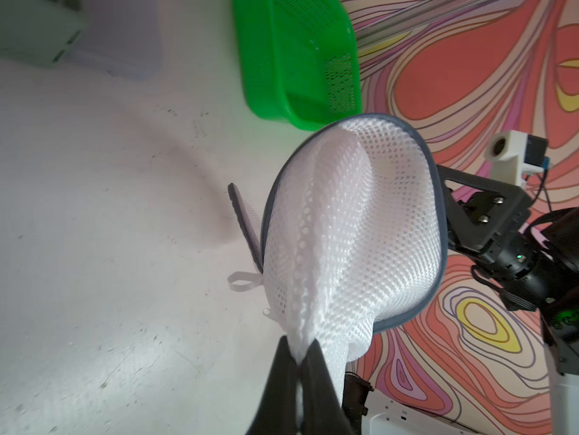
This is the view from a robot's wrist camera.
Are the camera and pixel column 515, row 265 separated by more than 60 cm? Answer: no
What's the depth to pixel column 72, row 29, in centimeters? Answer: 17.1 cm
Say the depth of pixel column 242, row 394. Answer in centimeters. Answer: 40.1 cm
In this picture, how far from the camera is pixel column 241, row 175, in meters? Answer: 0.404 m
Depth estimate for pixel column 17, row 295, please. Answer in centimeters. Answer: 20.3 cm
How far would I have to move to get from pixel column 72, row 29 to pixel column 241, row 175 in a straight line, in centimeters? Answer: 24.9 cm
